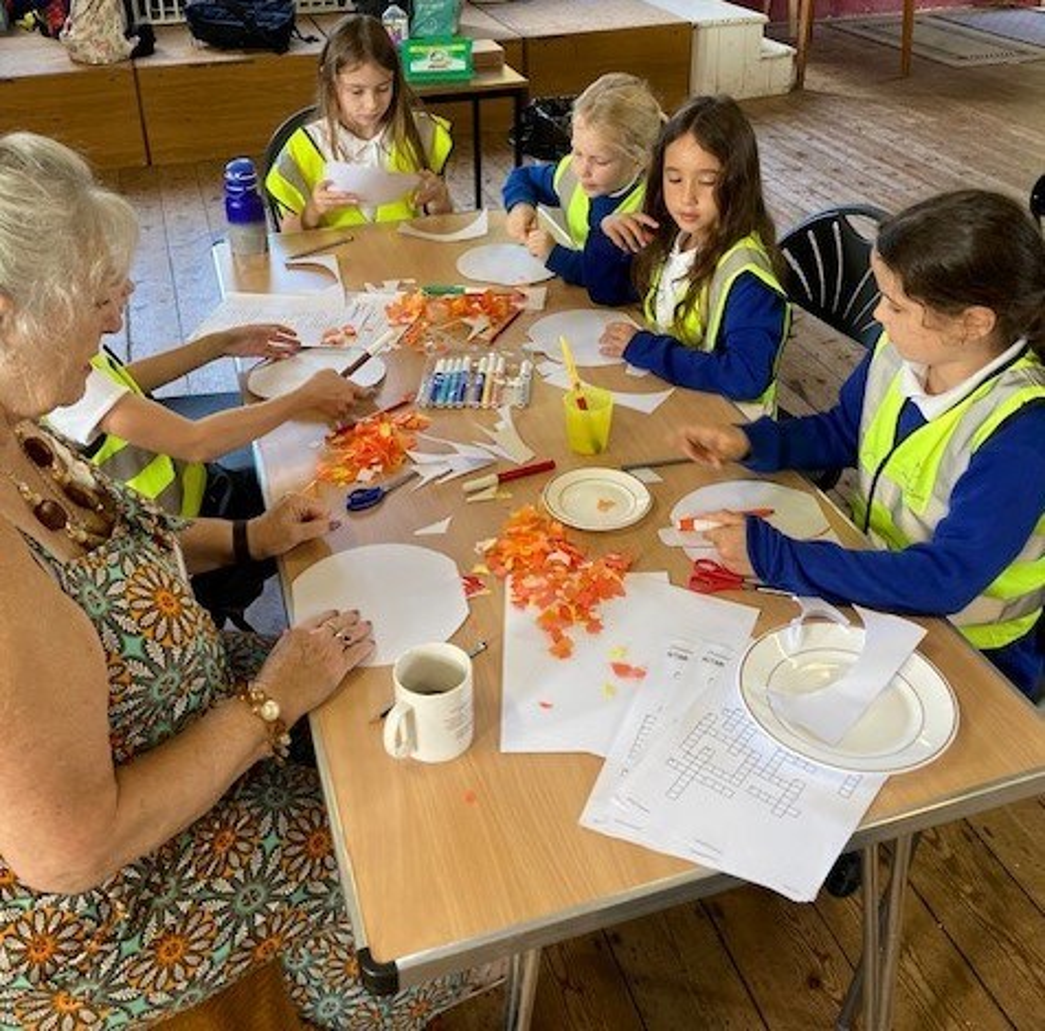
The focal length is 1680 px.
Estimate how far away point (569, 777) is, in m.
1.794
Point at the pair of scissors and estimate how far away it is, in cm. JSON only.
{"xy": [723, 580], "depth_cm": 205.9}
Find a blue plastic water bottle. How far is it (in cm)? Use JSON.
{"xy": [244, 209], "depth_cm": 300.8}
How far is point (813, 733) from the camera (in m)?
1.836
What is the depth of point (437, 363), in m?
2.602
